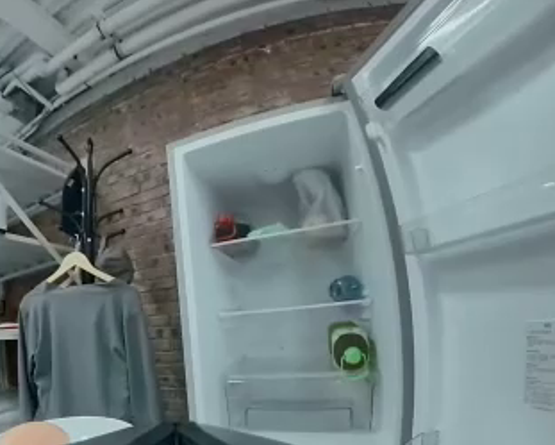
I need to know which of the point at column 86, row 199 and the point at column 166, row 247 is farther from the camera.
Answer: the point at column 166, row 247
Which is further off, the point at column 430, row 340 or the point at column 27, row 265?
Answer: the point at column 27, row 265
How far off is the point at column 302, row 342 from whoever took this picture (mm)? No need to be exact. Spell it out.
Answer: nine hundred thirteen millimetres
